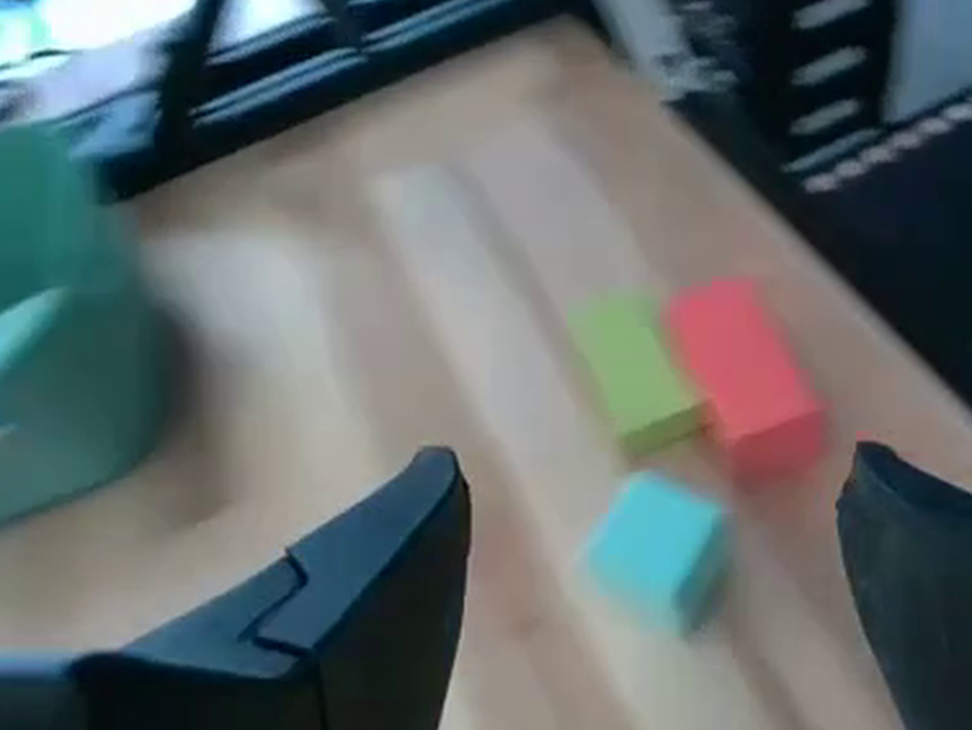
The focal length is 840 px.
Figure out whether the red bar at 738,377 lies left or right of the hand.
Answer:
Right.
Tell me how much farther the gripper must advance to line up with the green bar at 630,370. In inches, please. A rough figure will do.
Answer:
7 inches.
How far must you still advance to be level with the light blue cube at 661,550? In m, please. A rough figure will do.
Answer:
0.10 metres.
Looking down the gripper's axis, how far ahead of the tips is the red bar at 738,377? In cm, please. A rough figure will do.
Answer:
15 centimetres.
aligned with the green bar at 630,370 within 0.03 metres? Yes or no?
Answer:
No.
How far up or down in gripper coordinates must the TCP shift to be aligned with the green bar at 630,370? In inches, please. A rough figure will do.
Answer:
2 inches down.
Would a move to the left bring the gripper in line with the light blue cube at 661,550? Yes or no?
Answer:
No.
